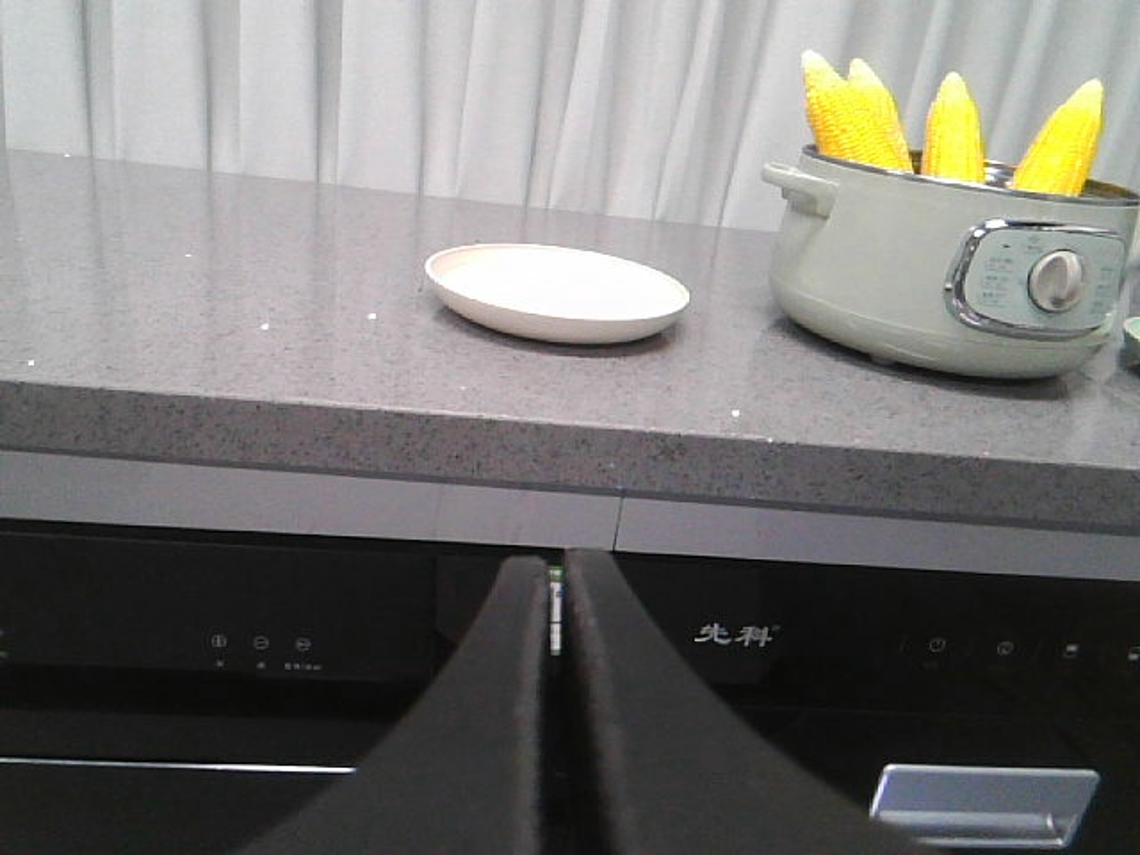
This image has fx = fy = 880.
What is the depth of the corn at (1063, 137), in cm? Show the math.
Real size ~ 4.3 cm
Opposite edges: (1044, 126), (1094, 156)
Size in the image = sqrt((1094 - 1044)**2 + (156 - 126)**2) = 58 px
Depth = focal length * real size / size in the image = 880 * 4.3 / 58 = 65.2 cm
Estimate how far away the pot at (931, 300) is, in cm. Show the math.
Real size ~ 12.4 cm
Opposite edges: (921, 365), (952, 181)
Size in the image = sqrt((952 - 921)**2 + (365 - 181)**2) = 187 px
Depth = focal length * real size / size in the image = 880 * 12.4 / 187 = 58.4 cm
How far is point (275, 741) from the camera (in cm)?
55.5
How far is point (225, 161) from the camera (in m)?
1.054
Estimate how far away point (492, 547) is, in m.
0.528
